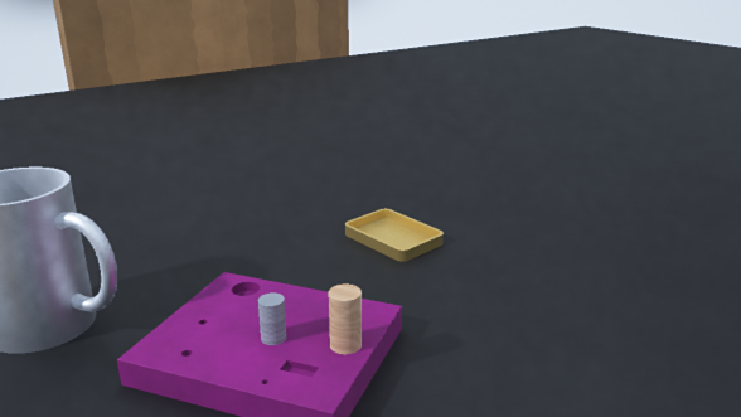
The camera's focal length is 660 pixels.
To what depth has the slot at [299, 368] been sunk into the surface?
Approximately 0.004 metres.

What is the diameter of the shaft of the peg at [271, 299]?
Approximately 0.016 metres.

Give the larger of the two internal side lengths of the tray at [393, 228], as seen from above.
Approximately 0.075 metres.

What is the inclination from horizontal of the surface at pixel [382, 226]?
Approximately 1 deg.

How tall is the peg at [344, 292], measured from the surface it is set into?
Approximately 0.039 metres.

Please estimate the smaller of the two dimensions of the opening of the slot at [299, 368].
Approximately 0.010 metres.

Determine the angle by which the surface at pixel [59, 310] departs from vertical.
Approximately 0 deg.

